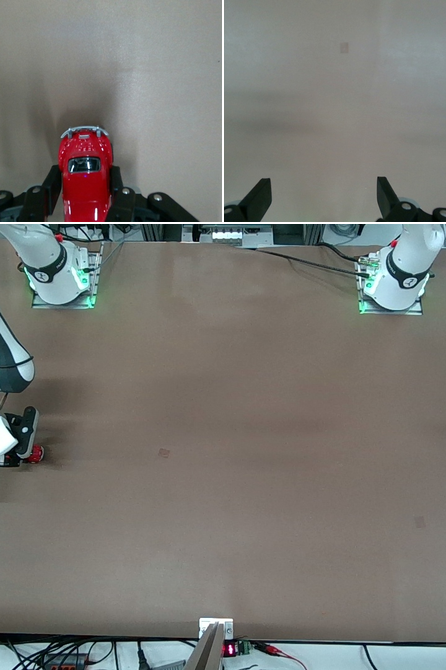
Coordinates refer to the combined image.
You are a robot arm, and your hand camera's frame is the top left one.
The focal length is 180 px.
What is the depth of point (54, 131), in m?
0.15
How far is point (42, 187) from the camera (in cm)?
12.0
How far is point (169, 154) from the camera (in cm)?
15.9
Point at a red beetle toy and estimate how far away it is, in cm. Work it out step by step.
Location: (85, 180)
Edges: (62, 174), (110, 174)
Apparent size = 110 − 62 = 48 px
True size ≈ 3.5 cm
Depth = focal length × true size / apparent size = 180 × 3.5 / 48 = 13.1 cm
